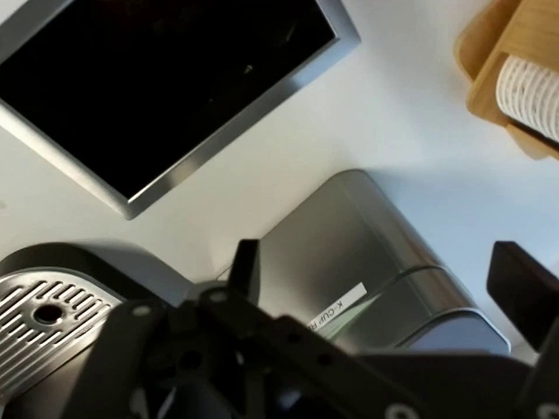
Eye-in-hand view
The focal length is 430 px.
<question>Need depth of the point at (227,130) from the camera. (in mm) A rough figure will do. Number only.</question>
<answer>418</answer>
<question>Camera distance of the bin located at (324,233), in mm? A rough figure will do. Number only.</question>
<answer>433</answer>
